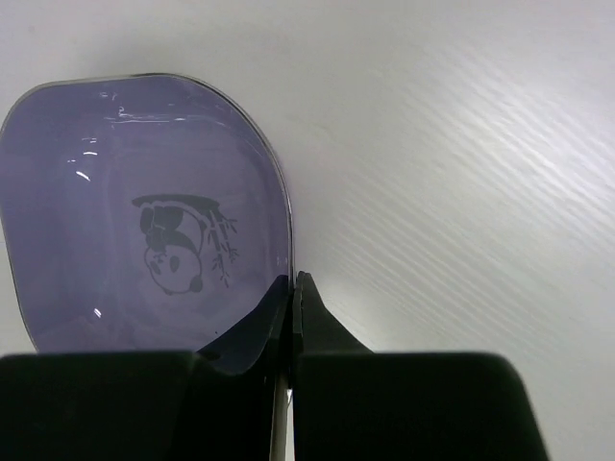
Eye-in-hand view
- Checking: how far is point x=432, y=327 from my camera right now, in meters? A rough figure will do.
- 0.19 m
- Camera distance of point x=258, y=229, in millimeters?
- 183 mm
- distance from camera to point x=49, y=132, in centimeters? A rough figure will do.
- 19 cm
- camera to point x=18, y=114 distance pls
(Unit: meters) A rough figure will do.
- 0.18 m
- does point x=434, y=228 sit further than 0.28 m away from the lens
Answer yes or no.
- No
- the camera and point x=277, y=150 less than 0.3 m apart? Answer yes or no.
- Yes
